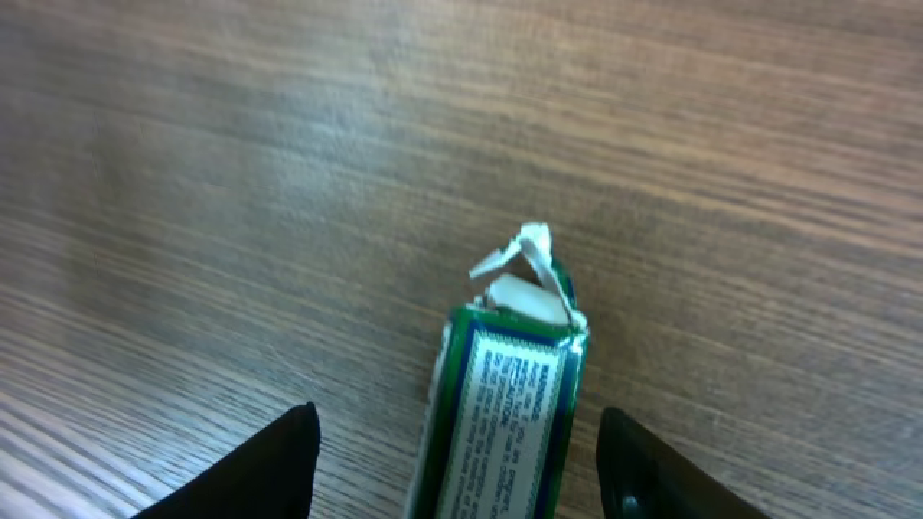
Tell me the end-effector-frame translation to the green packet. Report lengths in centimeters.
Right by 1.0 centimetres, up by 1.5 centimetres, back by 0.1 centimetres.
